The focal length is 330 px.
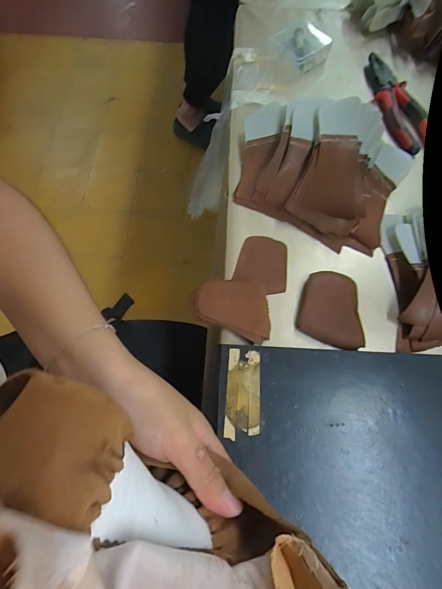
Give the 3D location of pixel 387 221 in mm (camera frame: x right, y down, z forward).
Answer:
(203, -89, 396)

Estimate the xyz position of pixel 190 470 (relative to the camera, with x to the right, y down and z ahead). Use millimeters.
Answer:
(-18, 107, 198)

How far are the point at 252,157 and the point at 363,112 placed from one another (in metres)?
0.140

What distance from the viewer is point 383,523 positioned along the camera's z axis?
0.273 m

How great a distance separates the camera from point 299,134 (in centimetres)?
39.3

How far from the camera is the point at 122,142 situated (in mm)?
1256

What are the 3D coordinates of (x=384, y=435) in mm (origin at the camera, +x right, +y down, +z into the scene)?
(149, 129, 297)

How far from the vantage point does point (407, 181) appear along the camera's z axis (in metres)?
0.425

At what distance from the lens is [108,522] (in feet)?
0.459

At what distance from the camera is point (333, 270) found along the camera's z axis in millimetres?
381

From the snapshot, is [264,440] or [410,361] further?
[410,361]

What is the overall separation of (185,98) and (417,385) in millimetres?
1297

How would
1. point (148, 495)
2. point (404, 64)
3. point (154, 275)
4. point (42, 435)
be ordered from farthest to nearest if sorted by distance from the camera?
point (154, 275), point (404, 64), point (148, 495), point (42, 435)

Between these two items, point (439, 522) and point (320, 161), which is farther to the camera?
point (320, 161)

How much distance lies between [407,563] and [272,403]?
0.160 metres

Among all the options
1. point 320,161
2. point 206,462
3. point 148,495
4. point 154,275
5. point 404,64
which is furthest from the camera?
point 154,275

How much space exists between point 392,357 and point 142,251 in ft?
3.440

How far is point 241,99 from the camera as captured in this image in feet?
1.560

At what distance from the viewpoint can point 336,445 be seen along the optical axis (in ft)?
0.962

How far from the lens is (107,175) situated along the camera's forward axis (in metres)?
1.288

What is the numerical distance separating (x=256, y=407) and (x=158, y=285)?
953 millimetres

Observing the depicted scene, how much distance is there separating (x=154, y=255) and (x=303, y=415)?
1016 mm

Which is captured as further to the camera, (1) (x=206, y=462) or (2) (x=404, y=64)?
(2) (x=404, y=64)
